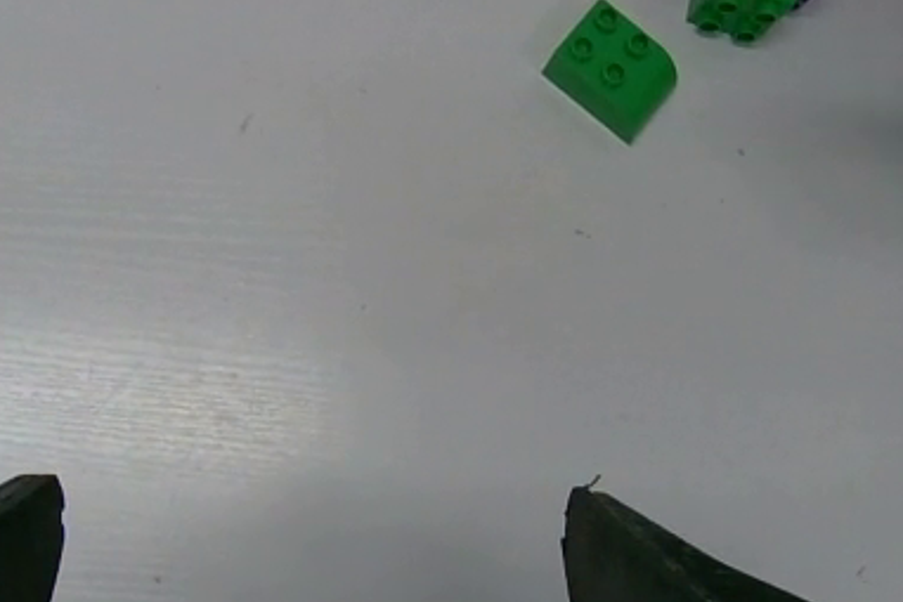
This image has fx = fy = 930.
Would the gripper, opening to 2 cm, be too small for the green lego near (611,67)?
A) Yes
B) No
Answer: A
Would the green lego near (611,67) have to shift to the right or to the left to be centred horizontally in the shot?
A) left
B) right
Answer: A
